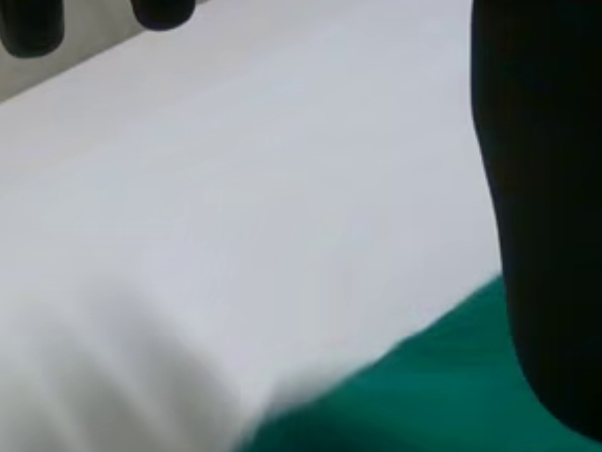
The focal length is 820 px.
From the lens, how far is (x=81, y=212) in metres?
0.377

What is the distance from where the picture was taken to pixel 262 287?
11.66 inches

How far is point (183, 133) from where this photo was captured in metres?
0.422

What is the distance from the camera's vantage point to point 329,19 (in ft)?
1.685

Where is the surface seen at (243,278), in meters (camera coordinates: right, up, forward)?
(-0.021, -0.020, 0.301)

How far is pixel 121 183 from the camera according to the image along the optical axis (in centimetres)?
39.1

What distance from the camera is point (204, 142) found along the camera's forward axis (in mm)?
405

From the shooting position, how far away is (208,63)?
0.510 m

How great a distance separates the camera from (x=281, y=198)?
0.342 m

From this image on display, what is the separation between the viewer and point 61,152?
0.451 metres
